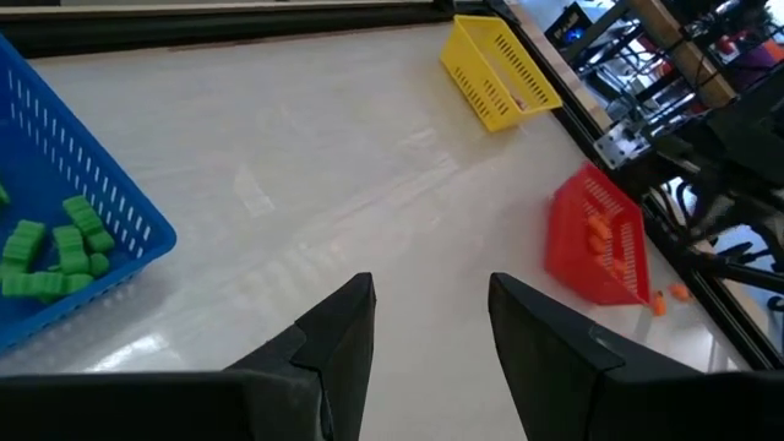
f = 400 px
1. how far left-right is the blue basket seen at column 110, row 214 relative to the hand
Left 0.172 m
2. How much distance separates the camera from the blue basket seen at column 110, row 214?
0.222 m
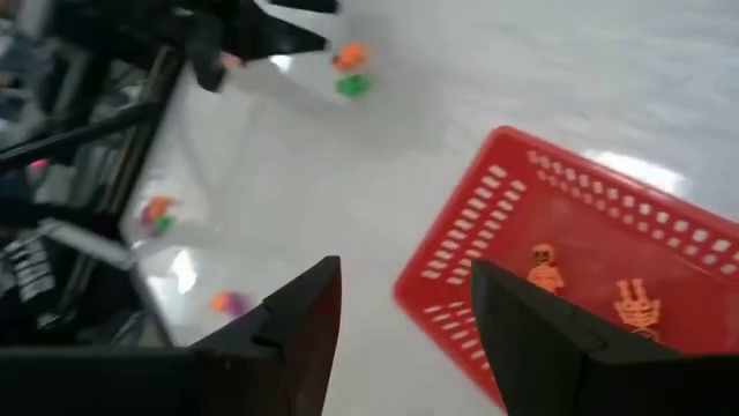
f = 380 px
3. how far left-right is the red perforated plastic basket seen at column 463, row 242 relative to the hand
Right 0.040 m
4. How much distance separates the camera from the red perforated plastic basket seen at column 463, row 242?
0.212 m
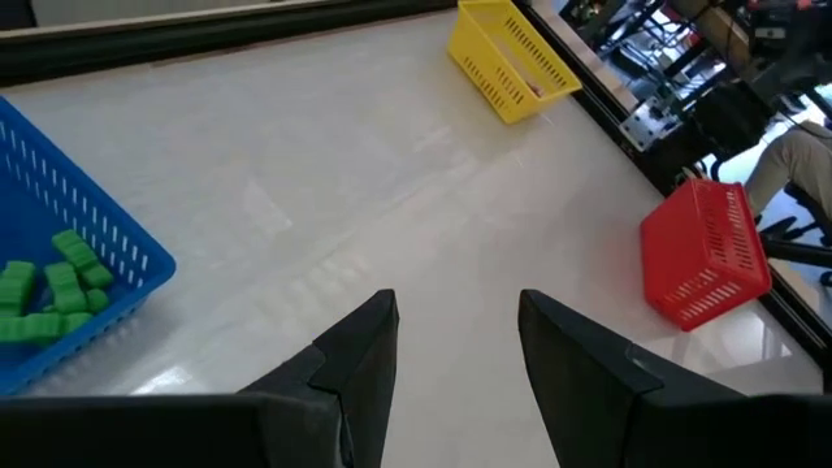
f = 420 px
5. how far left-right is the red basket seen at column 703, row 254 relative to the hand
Right 0.274 m
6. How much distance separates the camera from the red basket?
0.419 m
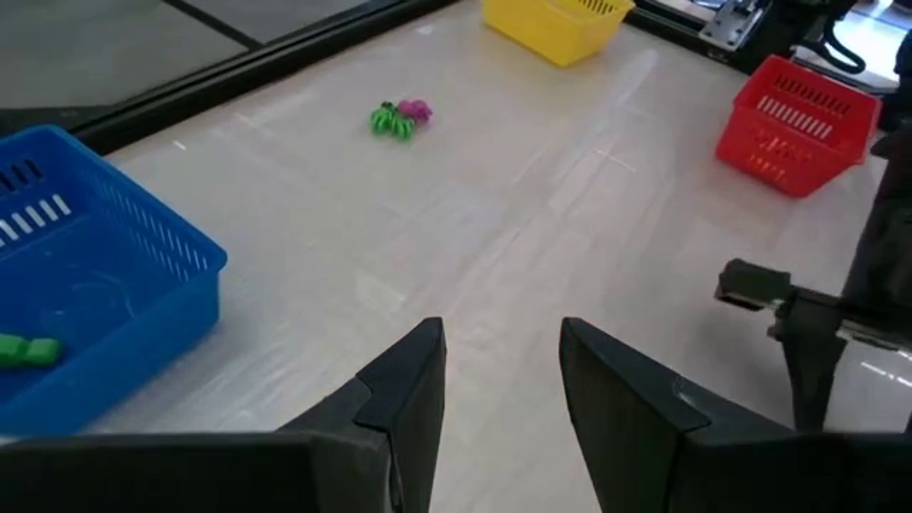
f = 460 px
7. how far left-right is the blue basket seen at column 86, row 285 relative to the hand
Left 0.237 m
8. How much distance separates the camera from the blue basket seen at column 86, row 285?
0.276 m
